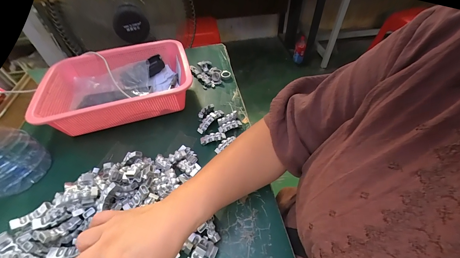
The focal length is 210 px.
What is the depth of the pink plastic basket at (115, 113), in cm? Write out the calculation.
Edge pixels: (24, 117), (192, 75)
True size ≈ 38.9 cm
Apparent size = sqrt((192 - 24)^2 + (117 - 75)^2) = 173 px
Depth = focal length * true size / apparent size = 210 * 38.9 / 173 = 47.2 cm
